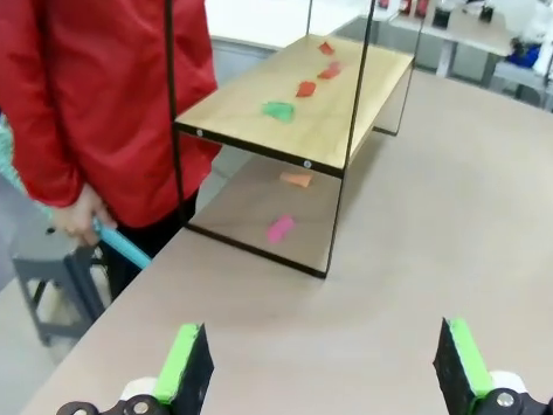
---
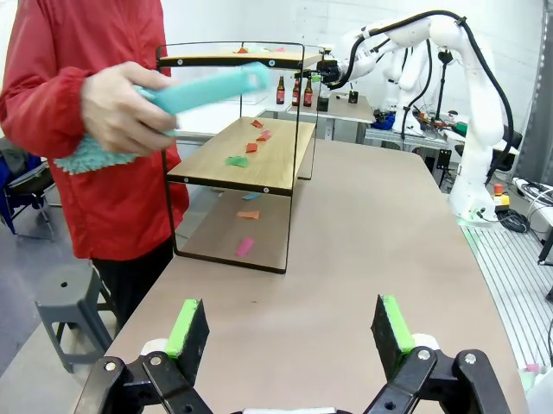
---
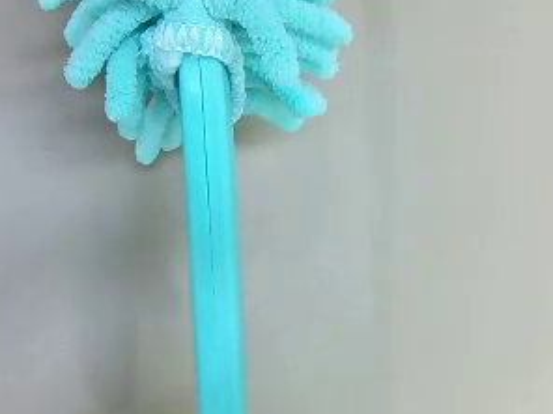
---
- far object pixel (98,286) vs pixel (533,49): pixel (533,49)
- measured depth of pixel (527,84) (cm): 25.8
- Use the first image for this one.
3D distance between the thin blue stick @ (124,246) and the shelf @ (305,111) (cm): 44.0
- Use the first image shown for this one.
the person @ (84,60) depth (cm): 55.4
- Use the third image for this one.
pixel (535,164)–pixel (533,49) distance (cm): 4.8
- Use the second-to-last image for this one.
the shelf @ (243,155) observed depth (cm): 55.1
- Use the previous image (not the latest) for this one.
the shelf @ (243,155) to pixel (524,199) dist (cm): 129.4
